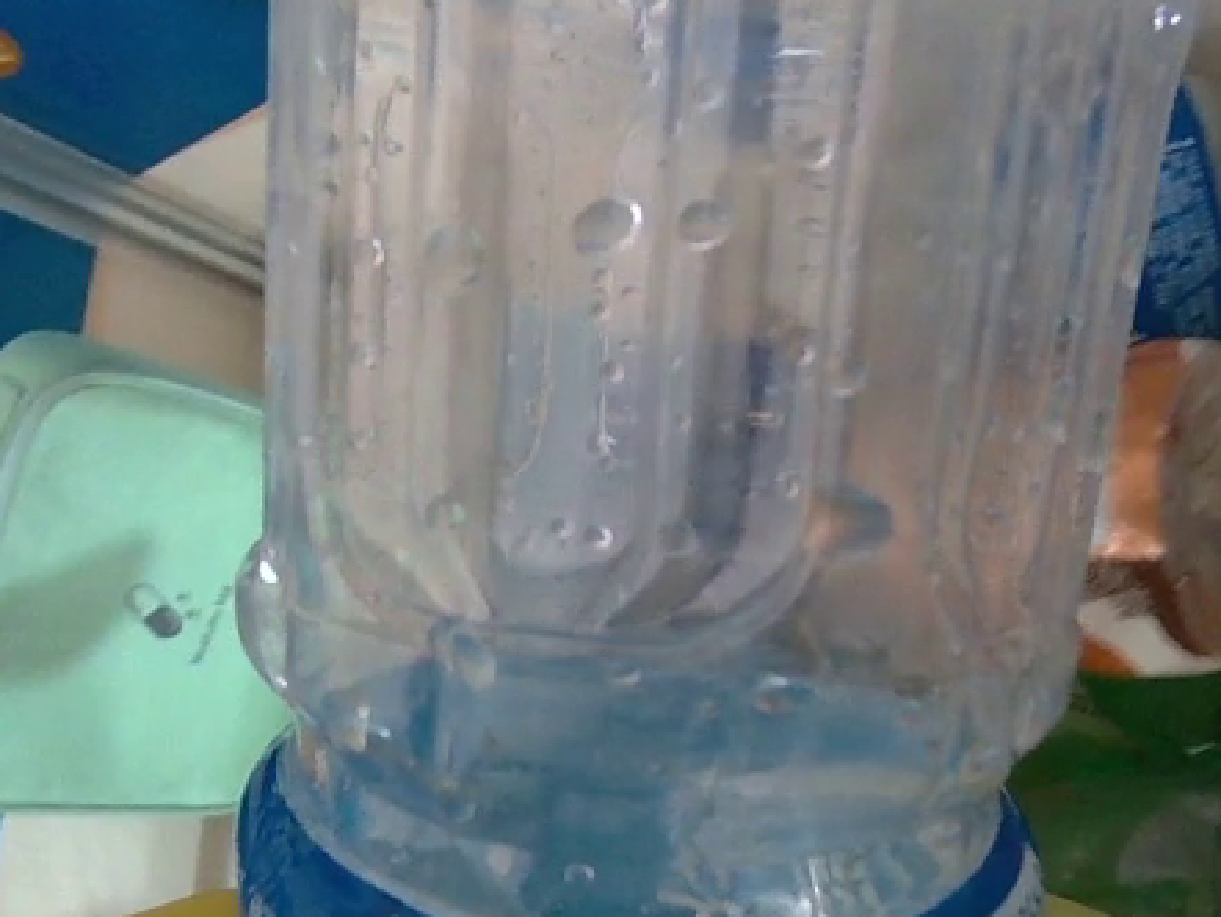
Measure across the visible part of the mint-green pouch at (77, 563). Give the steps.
Physical size ≈ 26.4 cm
Edges: (77, 338), (77, 807)
Apparent size = 807 - 338 = 469 px
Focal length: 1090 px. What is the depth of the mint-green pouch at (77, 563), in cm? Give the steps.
Depth = focal length · physical size / apparent size = 1090 · 26.4 / 469 = 61.4 cm
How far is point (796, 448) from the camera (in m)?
0.07
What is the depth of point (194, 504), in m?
0.61
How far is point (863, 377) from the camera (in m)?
0.07
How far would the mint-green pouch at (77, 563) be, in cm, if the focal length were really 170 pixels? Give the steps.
Depth = focal length · physical size / apparent size = 170 · 26.4 / 469 = 9.6 cm
